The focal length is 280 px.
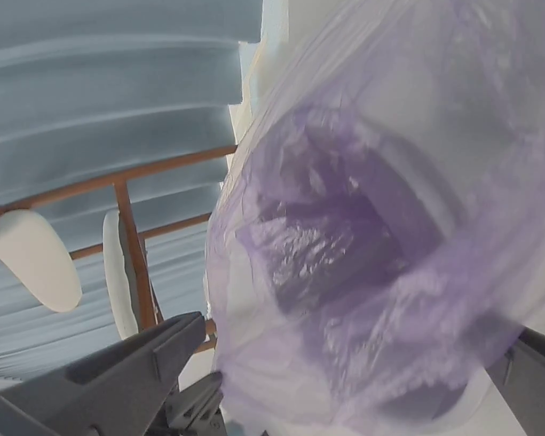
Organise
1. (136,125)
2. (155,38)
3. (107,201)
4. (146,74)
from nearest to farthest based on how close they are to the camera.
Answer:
1. (155,38)
2. (146,74)
3. (136,125)
4. (107,201)

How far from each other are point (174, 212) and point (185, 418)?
34.31 inches

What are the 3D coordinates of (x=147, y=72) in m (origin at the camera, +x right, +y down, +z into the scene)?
(-0.301, -0.318, 0.573)

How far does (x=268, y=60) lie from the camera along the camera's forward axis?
1.977 ft

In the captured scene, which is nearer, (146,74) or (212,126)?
(146,74)

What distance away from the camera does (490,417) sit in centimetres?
31.2

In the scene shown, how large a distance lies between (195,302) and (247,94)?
213.4 cm

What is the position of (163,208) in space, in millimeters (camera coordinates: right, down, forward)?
(-394, -28, 993)

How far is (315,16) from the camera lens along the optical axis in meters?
0.420

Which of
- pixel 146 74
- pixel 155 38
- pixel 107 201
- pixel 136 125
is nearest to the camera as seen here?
pixel 155 38

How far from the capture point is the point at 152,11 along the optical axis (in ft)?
1.416

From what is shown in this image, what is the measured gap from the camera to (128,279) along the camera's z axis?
52.0 cm

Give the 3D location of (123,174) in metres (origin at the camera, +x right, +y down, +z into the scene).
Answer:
(-0.351, -0.091, 0.621)

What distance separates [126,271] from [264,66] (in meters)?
0.546

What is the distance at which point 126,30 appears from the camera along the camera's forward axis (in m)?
0.426

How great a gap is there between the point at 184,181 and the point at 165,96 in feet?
1.218

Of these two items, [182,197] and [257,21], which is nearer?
[257,21]

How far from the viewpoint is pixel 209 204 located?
108.4 cm

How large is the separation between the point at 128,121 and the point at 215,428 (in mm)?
715

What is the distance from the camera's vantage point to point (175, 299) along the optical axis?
217.6 centimetres

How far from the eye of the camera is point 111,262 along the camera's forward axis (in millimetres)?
518

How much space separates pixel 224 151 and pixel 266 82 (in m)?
0.206

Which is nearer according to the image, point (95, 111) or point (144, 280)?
point (95, 111)
